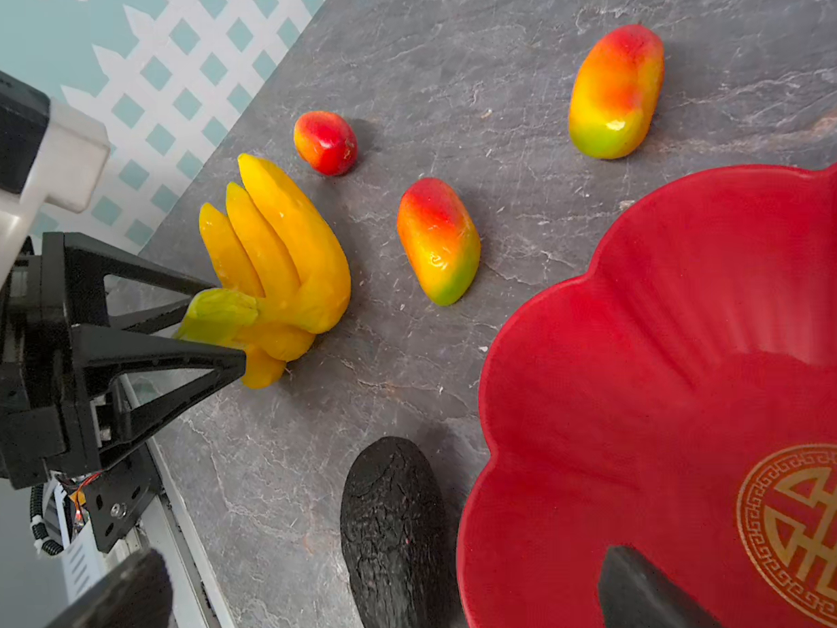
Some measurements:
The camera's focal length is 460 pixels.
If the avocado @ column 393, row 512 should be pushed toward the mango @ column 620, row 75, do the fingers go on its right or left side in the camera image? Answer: Left.
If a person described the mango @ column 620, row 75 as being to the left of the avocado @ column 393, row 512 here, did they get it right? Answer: No.
